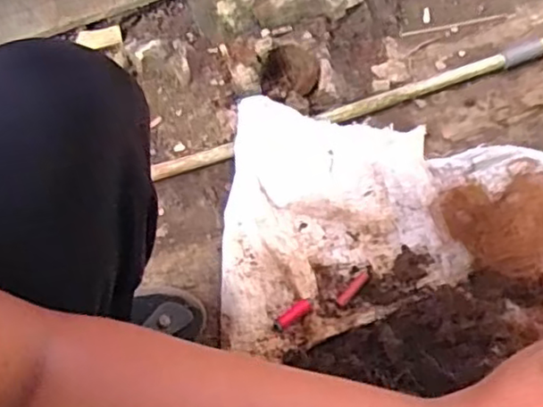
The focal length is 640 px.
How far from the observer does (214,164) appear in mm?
903

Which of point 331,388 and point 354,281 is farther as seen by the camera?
point 354,281

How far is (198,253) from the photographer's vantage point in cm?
84.7

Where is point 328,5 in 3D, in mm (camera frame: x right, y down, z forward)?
(83, -294, 954)

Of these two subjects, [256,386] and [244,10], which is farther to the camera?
[244,10]

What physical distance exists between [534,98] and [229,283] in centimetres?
54.3

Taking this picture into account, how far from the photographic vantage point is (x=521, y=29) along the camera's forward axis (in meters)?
1.042

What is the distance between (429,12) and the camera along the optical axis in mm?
1048

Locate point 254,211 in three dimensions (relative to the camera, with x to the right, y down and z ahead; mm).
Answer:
(-24, 11, 857)

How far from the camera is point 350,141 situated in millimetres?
897

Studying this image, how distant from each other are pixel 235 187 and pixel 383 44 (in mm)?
340

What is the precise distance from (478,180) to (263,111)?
12.33 inches

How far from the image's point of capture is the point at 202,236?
2.819 ft

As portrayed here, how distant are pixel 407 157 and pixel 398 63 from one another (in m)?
0.175

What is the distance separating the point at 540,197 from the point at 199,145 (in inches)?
17.39

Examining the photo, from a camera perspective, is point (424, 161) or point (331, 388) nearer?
point (331, 388)

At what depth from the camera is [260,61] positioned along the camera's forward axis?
92.6 centimetres

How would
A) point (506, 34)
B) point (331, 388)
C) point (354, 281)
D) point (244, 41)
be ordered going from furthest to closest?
point (506, 34), point (244, 41), point (354, 281), point (331, 388)

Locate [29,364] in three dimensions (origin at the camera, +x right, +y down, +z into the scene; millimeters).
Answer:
(-134, 89, 346)

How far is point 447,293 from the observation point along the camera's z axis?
818 mm

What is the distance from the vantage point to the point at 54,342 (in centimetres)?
35.7

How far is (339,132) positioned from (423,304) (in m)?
0.263

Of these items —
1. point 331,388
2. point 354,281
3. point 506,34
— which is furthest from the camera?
point 506,34
